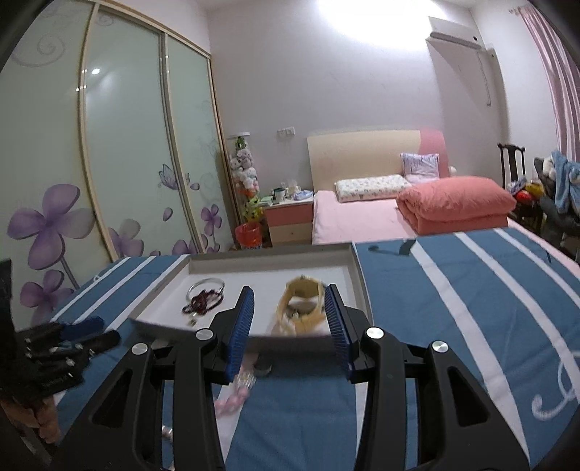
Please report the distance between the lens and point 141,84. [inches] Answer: about 38.8 inches
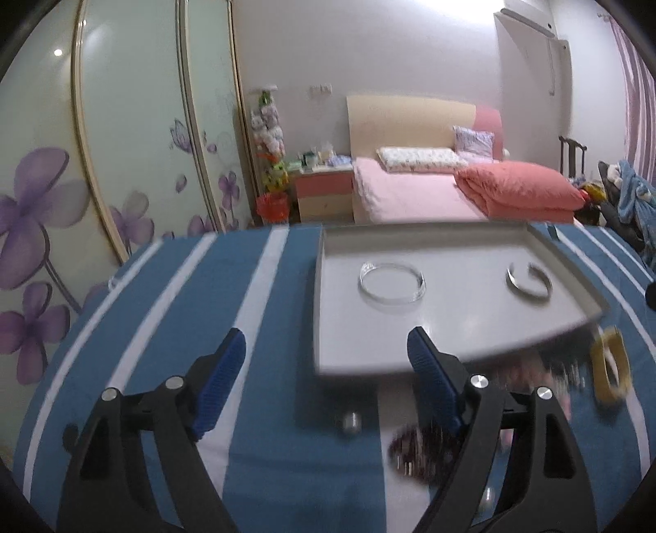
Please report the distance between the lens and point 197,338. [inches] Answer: about 8.7 inches
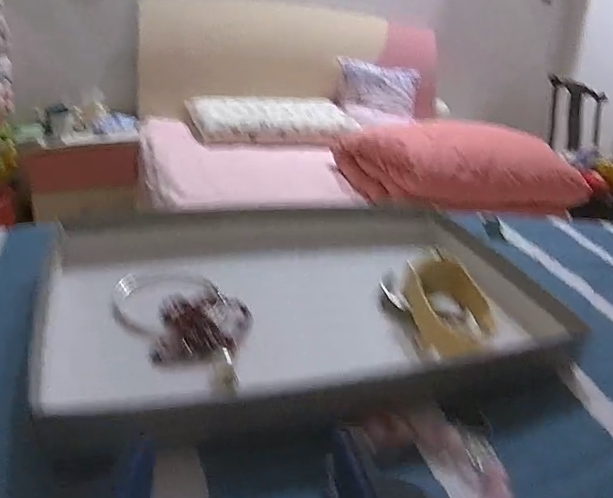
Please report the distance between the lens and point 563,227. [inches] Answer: about 23.3 inches
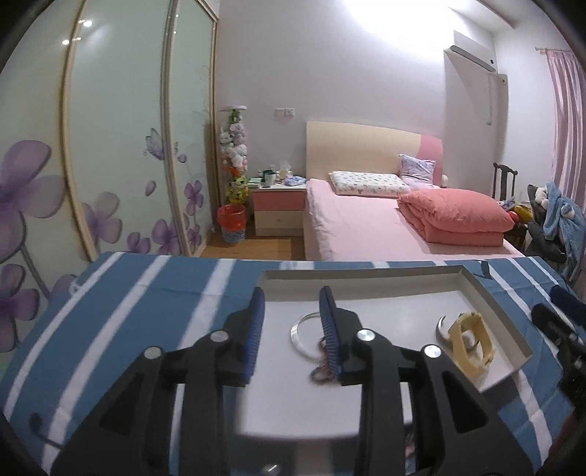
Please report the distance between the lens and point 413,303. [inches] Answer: about 10.7 inches
